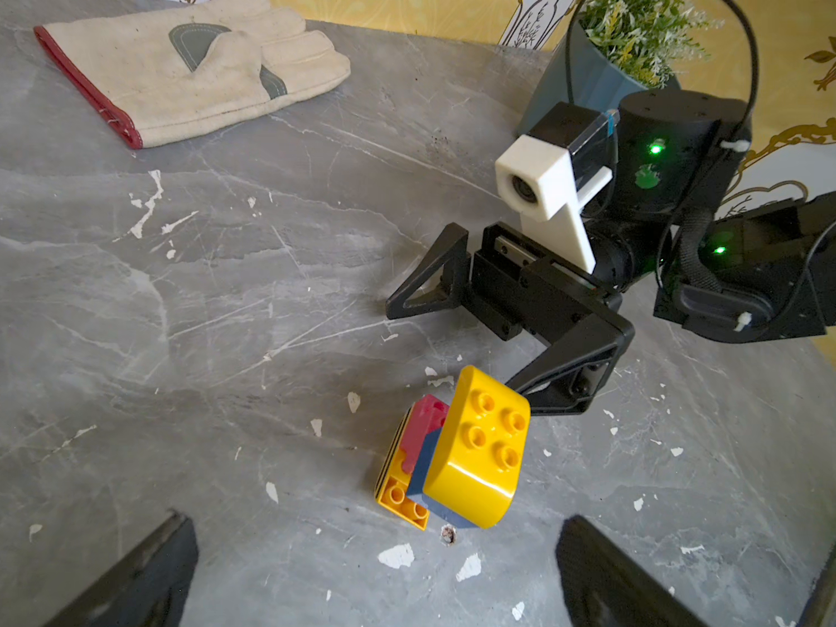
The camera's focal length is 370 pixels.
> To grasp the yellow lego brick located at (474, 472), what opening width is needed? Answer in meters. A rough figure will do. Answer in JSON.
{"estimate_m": 0.04}
